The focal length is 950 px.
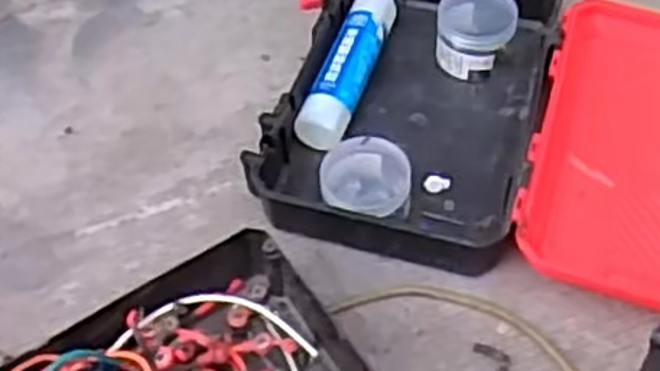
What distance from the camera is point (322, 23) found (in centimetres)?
102.0

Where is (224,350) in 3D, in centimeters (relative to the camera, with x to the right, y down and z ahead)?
(-8.8, 13.7, 79.5)

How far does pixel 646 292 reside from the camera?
833 mm

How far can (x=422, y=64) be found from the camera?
1.058m

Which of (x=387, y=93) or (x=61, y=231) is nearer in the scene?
(x=61, y=231)

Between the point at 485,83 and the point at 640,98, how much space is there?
0.163 metres

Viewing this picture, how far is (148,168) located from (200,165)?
54 millimetres

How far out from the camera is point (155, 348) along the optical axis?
769mm

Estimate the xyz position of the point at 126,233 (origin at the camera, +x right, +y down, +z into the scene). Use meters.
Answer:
(-0.197, 0.046, 0.926)

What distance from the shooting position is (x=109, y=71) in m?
1.075

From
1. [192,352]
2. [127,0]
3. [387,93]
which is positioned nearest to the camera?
[192,352]

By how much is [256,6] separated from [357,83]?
0.219 meters

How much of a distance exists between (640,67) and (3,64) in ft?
2.325

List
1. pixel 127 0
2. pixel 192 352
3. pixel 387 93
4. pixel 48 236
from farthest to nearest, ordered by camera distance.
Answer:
1. pixel 127 0
2. pixel 387 93
3. pixel 48 236
4. pixel 192 352

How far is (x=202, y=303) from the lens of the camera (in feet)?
2.762

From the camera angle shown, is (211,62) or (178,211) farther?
(211,62)

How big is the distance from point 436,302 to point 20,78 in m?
0.540

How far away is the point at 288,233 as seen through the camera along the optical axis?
3.011 ft

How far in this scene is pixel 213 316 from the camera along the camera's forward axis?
84.1 cm

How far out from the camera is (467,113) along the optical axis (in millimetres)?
1017

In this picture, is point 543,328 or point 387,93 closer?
point 543,328

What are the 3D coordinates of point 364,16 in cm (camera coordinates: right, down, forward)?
(3.8, -18.3, 102.9)
